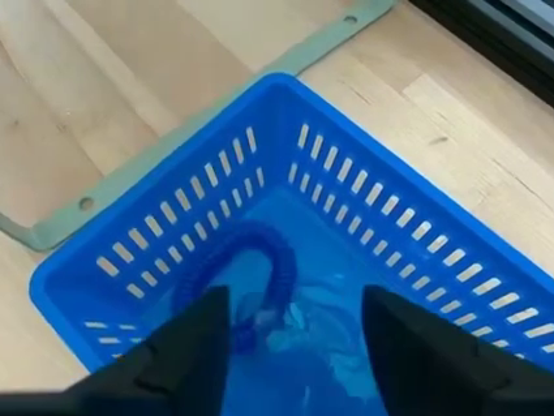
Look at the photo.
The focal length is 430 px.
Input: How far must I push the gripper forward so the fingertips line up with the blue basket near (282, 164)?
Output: About 0.087 metres.
